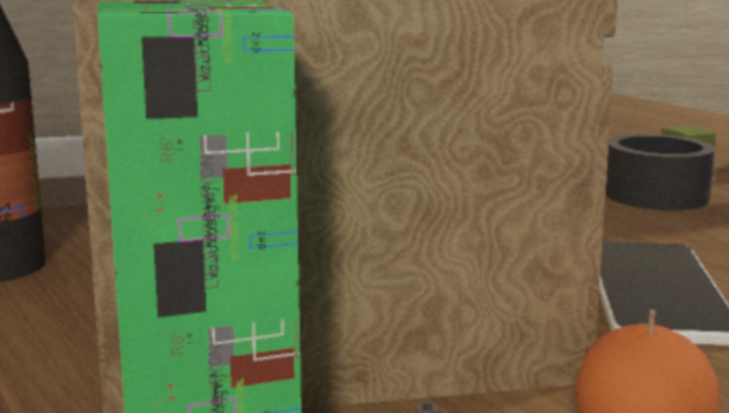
Is it point 538,95 or point 246,320 that's closer to the camera?
point 246,320

Is it point 247,352 or point 92,198 that's closer to the camera?
point 247,352

Is it point 635,398 or point 428,349 that's closer to the camera?
point 635,398

What's the z-distance of point 388,303 from the camera (cm)? Just the number.
42.7

distance from point 538,95 to point 92,198 (cm)? Just the number.
20.5

